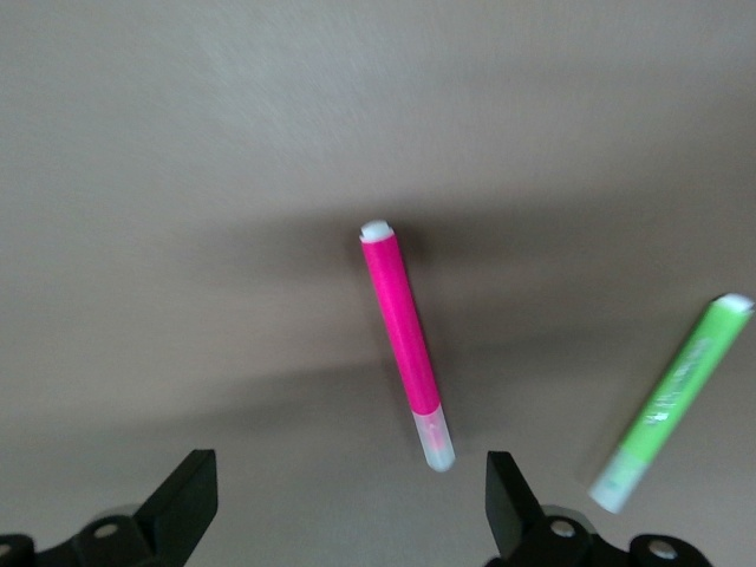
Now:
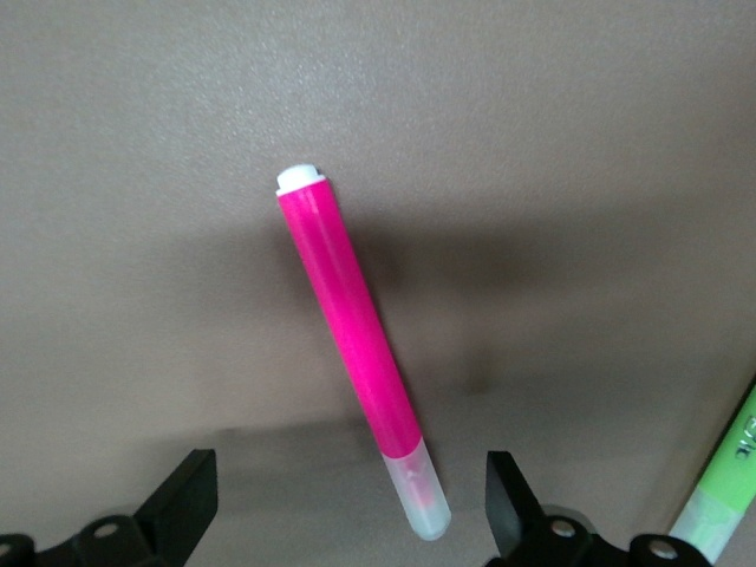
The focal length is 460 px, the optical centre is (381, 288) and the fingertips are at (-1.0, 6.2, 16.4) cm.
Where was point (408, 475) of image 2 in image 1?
[430, 427]
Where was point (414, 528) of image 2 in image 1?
[429, 463]
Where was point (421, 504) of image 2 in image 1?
[435, 447]
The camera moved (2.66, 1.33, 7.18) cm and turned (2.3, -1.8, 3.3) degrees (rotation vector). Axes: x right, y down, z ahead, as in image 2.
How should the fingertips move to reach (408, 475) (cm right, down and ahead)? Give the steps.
Match in image 1: (430, 427)
Lens distortion: small
Without the rotation = (430, 427) rotated by (-2.3, 1.8, -3.3) degrees = (454, 444)
Shift in x = 454 − 408 = 46 px
Pixels from centre = 454 − 381 = 73 px
Depth = (focal length × move right − pixels from centre × move ahead) ÷ shift = (460 × 2.66 − 73 × 7.18) ÷ 46 = (1223.6 − 524.14) ÷ 46 = 699.46 ÷ 46 = 15.2 cm
Right of the camera = (x − centre x) × depth ÷ focal length = (408 − 381) × 15.2 ÷ 460 = 0.9 cm
Down from the camera = (y − centre y) × depth ÷ focal length = (475 − 288) × 15.2 ÷ 460 = 6.2 cm
Offset = (right, down, depth) − fingertips = (0.9, 6.2, 15.2) − (-1.0, 6.2, 16.4) = (1.9, 0.0, -1.2) cm
Would closing now pinch that exact spot? yes
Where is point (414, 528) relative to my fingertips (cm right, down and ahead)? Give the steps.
Match in image 1: (429, 463)
Lens distortion: small
Without the rotation = (429, 463) rotated by (-2.3, 1.8, -3.3) degrees = (455, 482)
Shift in y = 482 − 528 = -46 px
Pixels from centre = 482 − 288 = 194 px
Depth = (focal length × move down − pixels from centre × move ahead) ÷ shift = (460 × 1.33 − 194 × 7.18) ÷ (-46) = (611.8 − 1392.92) ÷ (-46) = -781.12 ÷ (-46) = 17.0 cm
Right of the camera = (x − centre x) × depth ÷ focal length = (414 − 381) × 17.0 ÷ 460 = 1.2 cm
Down from the camera = (y − centre y) × depth ÷ focal length = (528 − 288) × 17.0 ÷ 460 = 8.9 cm
Offset = (right, down, depth) − fingertips = (1.2, 8.9, 17.0) − (-1.0, 6.2, 16.4) = (2.2, 2.7, 0.6) cm
Would closing now pinch that exact spot? no
